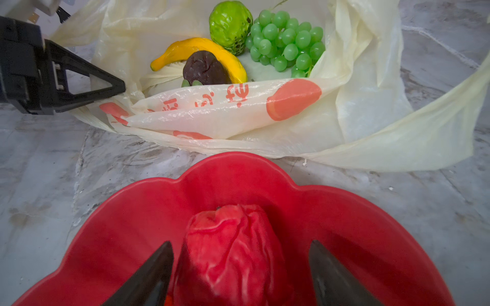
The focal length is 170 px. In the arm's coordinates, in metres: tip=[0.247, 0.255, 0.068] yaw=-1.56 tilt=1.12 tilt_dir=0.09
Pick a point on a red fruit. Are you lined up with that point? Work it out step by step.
Red fruit: at (228, 233)
Spot straight below the gripper: (242, 250)
Gap right in the picture ≈ -0.006 m
Gap up in the picture ≈ 0.005 m
Picture right, in the arm's axes = (cos(yaw), sin(yaw)) = (cos(-1.56), sin(-1.56)) = (0.011, -1.000)
Picture up, in the arm's axes = (-sin(yaw), cos(yaw)) = (1.000, 0.011)
Move = gap right × picture right + gap up × picture up = -0.006 × (0.011, -1.000) + 0.005 × (1.000, 0.011) = (0.005, 0.006) m
Goal = tip + move = (0.247, 0.255) + (0.005, 0.006) = (0.252, 0.261) m
Length of the move = √(0.005² + 0.006²) = 0.008 m
Lined up (within 0.02 m)? 0.008 < 0.02, so yes
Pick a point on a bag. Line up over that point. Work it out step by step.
Bag: at (357, 79)
Spot straight below the gripper: (242, 250)
Gap right in the picture ≈ 0.095 m
Gap up in the picture ≈ 0.109 m
Picture right, in the arm's axes = (cos(yaw), sin(yaw)) = (cos(-1.56), sin(-1.56)) = (0.011, -1.000)
Picture up, in the arm's axes = (-sin(yaw), cos(yaw)) = (1.000, 0.011)
Move = gap right × picture right + gap up × picture up = 0.095 × (0.011, -1.000) + 0.109 × (1.000, 0.011) = (0.110, -0.094) m
Goal = tip + move = (0.247, 0.255) + (0.110, -0.094) = (0.357, 0.161) m
Length of the move = √(0.110² + (-0.094)²) = 0.145 m
Lined up before the move (within 0.02 m)? 0.145 ≥ 0.02, so no
